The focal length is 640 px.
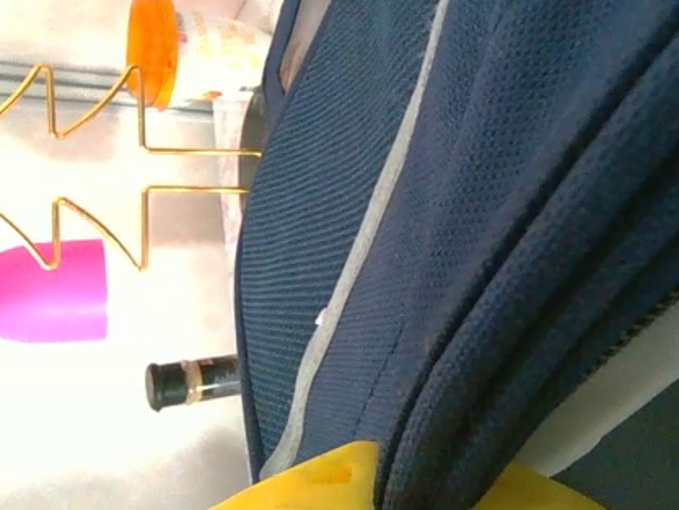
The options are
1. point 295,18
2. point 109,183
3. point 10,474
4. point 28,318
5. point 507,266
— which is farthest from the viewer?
point 109,183

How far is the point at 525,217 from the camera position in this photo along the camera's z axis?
62 mm

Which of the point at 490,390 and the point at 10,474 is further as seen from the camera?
the point at 10,474

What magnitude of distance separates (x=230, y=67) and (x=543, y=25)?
1.613 feet

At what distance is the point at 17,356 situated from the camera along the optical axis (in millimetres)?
682

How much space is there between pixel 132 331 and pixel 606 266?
72.6cm

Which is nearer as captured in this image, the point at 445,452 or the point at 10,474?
the point at 445,452

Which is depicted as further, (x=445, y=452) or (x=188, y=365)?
(x=188, y=365)

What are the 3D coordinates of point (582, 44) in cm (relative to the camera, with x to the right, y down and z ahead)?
(2.9, -2.5, 7.4)

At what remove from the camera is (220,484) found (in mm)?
732

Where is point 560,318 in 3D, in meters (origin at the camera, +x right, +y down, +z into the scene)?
(0.022, 0.006, 0.061)

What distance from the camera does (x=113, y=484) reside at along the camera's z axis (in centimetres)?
68.9

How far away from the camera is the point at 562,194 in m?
0.058

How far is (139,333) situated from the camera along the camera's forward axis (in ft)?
2.414

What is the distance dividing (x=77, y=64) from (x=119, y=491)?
1.515 ft

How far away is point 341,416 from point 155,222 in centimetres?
68.4

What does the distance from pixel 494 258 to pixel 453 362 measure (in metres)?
0.012

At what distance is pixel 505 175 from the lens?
79 millimetres

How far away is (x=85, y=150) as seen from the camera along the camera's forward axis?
0.762 meters

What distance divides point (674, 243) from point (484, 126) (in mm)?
33

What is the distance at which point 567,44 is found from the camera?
0.075m

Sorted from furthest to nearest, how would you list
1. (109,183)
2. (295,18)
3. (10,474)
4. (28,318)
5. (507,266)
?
(109,183) → (10,474) → (28,318) → (295,18) → (507,266)

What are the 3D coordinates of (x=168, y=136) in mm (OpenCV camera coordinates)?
(-208, -147, 806)
